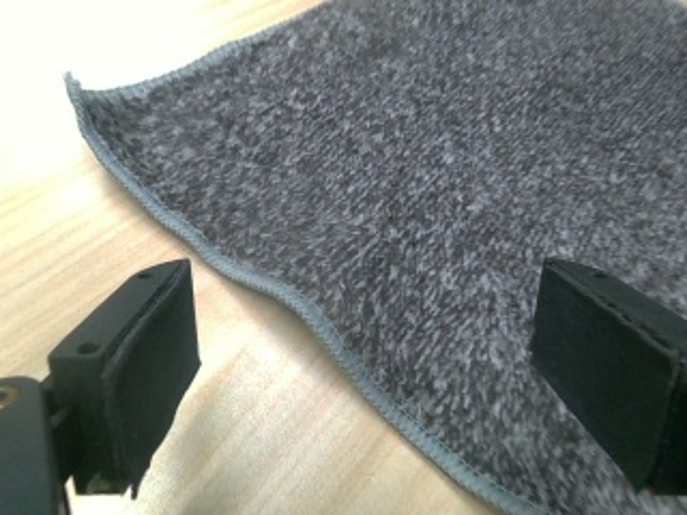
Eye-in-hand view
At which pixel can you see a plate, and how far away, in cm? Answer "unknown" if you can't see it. unknown
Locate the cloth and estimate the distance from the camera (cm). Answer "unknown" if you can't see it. (464, 162), 17.4cm
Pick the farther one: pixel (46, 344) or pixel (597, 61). pixel (597, 61)
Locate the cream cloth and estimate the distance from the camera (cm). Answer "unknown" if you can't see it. unknown
